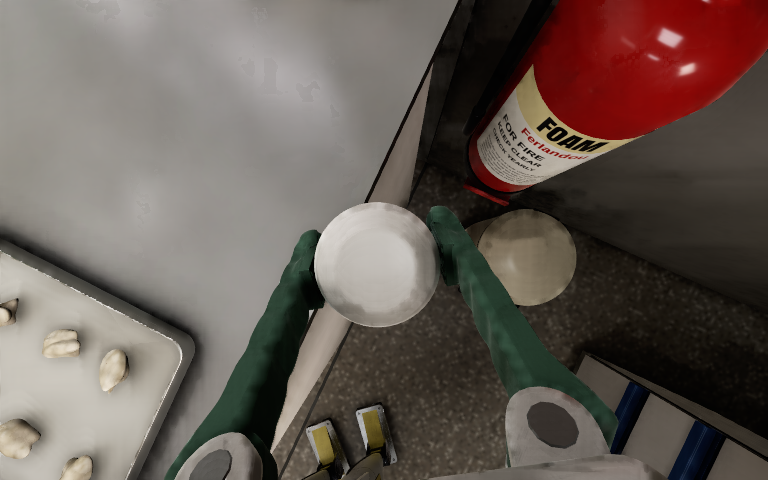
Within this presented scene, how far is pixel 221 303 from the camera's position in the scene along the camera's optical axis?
0.250 m

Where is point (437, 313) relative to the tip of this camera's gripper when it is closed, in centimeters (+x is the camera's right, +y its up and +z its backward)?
(20.9, -28.0, -93.1)

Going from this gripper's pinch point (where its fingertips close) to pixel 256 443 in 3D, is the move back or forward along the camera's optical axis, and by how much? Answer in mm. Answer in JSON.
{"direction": "back", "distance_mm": 99}

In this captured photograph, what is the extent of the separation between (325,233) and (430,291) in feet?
0.186

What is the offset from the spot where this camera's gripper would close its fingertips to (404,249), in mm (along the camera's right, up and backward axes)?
(13, -2, 47)

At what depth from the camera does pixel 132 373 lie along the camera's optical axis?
0.826 feet

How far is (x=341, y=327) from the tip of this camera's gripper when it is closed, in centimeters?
53.8

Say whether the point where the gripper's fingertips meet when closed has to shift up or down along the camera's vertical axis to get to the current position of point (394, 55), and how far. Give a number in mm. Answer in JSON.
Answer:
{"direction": "up", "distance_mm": 159}

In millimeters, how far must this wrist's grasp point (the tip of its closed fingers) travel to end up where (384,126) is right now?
120

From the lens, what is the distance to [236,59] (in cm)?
25.3

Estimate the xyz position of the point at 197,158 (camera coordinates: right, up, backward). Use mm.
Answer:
(-164, 72, -254)

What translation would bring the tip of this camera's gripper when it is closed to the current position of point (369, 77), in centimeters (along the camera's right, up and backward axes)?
(-0.9, 14.1, -6.9)

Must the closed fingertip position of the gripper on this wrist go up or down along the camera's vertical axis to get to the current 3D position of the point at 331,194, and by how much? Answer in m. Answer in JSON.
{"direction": "up", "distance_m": 0.041}

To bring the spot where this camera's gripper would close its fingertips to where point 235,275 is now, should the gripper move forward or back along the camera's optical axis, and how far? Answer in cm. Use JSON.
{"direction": "forward", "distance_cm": 7.3}

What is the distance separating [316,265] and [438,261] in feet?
0.191

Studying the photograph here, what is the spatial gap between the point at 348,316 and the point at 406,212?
0.057m

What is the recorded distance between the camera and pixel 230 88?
0.831ft

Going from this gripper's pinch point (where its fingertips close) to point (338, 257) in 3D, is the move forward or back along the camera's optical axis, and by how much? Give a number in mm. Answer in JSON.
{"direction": "back", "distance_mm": 45}

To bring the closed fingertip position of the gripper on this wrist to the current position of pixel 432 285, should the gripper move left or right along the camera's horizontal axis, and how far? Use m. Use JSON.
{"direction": "right", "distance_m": 0.026}

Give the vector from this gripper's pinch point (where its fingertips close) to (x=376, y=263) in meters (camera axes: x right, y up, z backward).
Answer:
(0.000, -0.008, 0.046)
